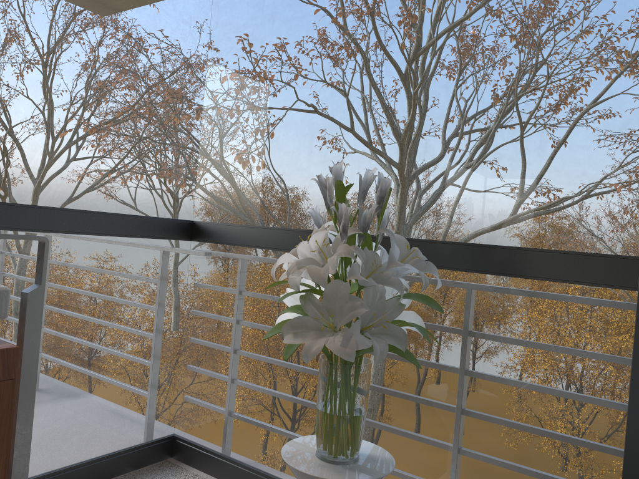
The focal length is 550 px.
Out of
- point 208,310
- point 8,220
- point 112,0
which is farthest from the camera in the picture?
point 208,310

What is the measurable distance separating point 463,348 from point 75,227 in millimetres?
4056

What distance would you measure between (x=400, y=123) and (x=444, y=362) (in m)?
1.77

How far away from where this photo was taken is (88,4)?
7370 millimetres

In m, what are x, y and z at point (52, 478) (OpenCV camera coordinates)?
(-0.99, 0.91, 2.05)

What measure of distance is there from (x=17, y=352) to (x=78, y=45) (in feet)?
12.3

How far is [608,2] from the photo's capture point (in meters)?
3.45

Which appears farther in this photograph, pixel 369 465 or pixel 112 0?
pixel 112 0

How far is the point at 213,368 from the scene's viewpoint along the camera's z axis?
56.7 metres

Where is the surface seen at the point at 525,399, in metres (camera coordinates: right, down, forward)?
(18.05, 14.53, 48.57)

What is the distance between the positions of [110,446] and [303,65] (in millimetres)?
4930

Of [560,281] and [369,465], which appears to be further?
[560,281]

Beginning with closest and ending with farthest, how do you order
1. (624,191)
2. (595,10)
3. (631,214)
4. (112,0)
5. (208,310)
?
(624,191) < (595,10) < (112,0) < (631,214) < (208,310)

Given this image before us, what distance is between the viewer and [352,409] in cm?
142

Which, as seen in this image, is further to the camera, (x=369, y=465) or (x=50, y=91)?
(x=50, y=91)

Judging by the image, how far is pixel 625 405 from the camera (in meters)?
4.39

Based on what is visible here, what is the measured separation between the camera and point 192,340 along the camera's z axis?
7.20 m

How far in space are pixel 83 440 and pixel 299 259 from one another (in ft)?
19.7

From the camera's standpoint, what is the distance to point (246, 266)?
717 cm

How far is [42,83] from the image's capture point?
2127cm

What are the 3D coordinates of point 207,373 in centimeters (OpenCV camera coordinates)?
(-144, 180, 713)

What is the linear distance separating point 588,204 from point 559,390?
204 cm

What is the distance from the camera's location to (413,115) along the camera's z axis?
1230cm
